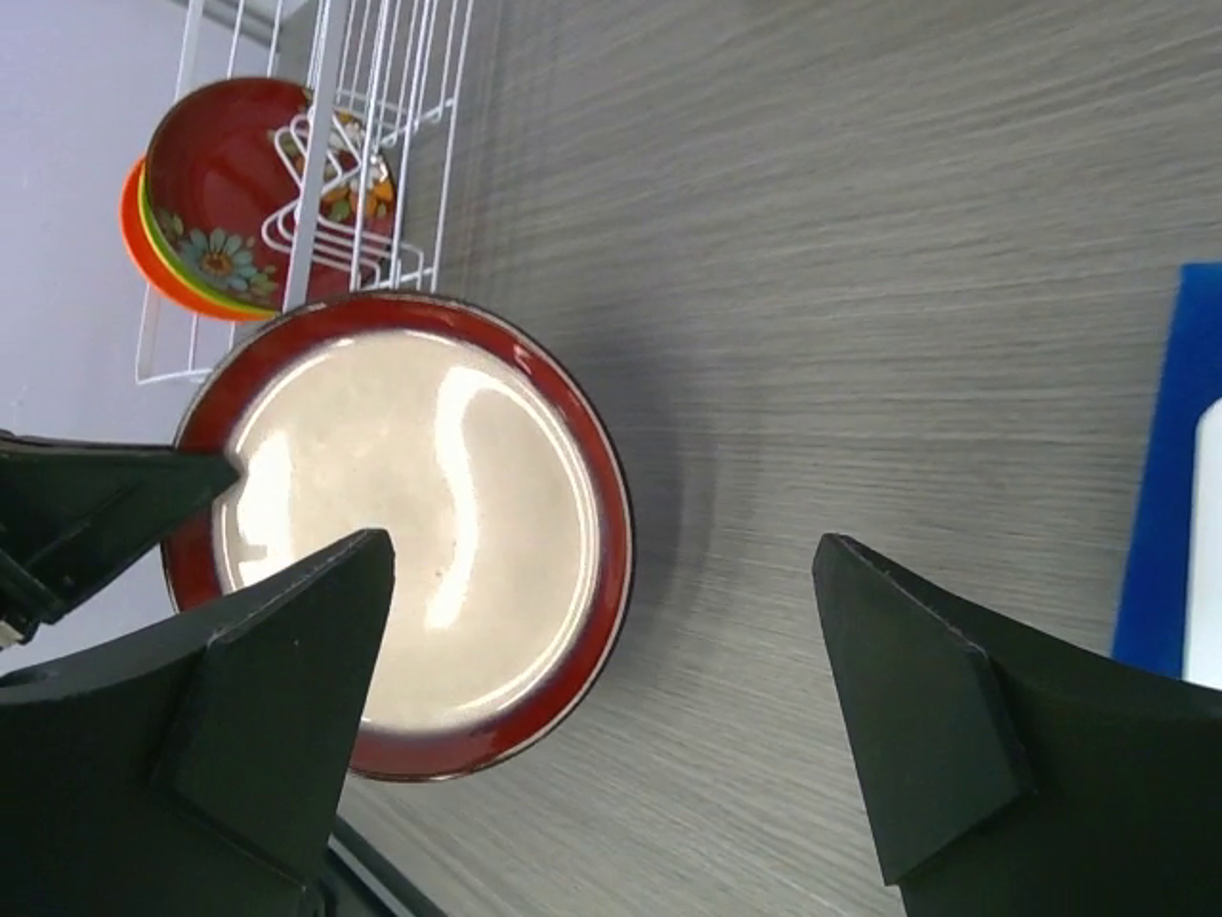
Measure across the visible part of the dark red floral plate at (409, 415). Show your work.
Physical span ~ 19.7 cm
Opposite edges: (228, 357), (588, 687)
Span in the image = sqrt((588 - 228)**2 + (687 - 357)**2) = 488 px
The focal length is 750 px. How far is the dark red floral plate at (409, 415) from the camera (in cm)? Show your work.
Distance from the camera = focal length * physical span / span in the image = 750 * 19.7 / 488 = 30.3 cm
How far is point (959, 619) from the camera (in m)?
0.096
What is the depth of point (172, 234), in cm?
48.1
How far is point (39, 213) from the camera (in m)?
0.677
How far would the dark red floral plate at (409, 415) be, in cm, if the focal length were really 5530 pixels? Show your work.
Distance from the camera = focal length * physical span / span in the image = 5530 * 19.7 / 488 = 223.2 cm
